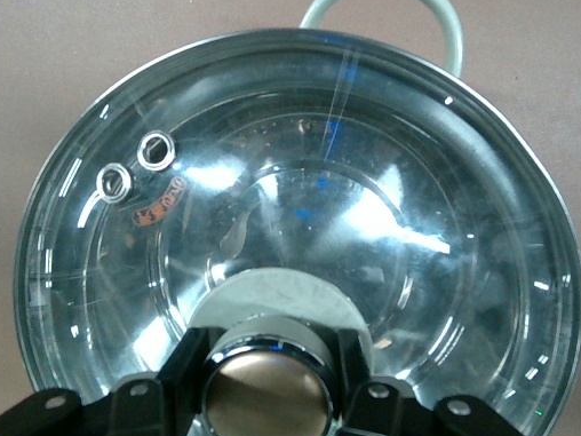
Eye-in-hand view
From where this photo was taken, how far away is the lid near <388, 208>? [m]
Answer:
~0.183 m.
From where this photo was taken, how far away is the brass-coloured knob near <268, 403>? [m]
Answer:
~0.131 m.
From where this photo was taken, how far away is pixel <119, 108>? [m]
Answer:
~0.173 m.
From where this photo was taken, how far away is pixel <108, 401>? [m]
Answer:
~0.121 m.
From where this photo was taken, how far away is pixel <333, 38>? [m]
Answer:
~0.163 m.
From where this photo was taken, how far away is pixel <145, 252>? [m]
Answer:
~0.190 m.
